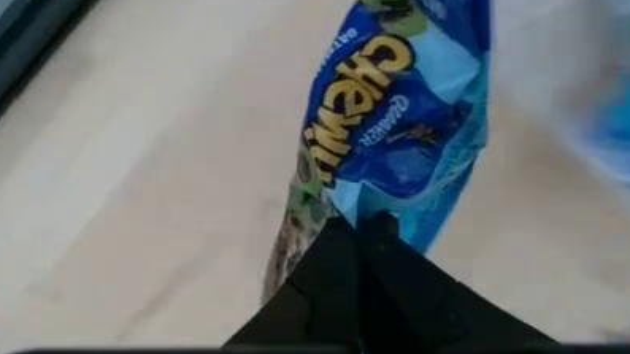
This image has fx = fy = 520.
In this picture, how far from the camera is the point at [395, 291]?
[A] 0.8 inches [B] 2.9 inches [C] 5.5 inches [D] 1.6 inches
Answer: B
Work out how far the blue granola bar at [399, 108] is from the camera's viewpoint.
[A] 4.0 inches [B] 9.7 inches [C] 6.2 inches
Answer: A
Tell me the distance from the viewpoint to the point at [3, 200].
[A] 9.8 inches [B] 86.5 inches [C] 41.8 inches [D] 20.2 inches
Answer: A
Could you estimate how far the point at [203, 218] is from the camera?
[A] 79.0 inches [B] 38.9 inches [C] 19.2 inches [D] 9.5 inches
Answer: D
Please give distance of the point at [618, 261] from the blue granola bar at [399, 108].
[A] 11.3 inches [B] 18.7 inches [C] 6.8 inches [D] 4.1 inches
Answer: C
